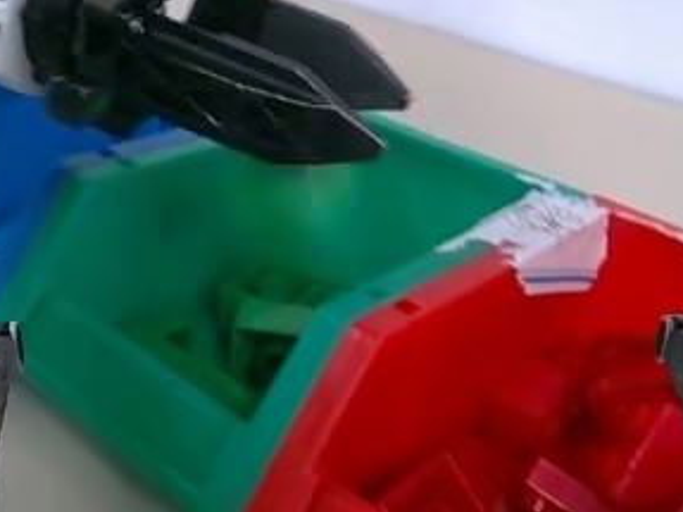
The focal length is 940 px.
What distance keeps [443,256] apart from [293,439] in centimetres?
8.0

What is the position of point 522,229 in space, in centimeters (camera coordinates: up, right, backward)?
(0.9, 5.9, -31.5)

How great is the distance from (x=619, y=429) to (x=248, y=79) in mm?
148

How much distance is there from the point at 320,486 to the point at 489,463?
0.068 meters

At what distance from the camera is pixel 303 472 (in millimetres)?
241

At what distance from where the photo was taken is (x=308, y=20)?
0.984 ft

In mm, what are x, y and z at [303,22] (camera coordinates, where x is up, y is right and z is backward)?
(74, -12, -300)

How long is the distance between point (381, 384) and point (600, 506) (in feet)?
0.242

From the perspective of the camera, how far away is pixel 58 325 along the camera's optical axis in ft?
0.964

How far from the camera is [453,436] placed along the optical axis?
292mm

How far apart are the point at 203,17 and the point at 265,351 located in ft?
0.372

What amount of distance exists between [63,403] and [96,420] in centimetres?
1.6

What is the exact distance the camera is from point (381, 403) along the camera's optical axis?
255mm

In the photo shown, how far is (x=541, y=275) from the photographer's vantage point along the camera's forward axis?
1.010 ft

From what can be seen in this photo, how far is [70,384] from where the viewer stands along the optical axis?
28.4 cm

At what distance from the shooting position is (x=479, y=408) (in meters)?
0.300

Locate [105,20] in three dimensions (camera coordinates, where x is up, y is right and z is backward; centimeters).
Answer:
(6.4, -6.4, -25.4)

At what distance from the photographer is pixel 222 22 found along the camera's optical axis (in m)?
0.301
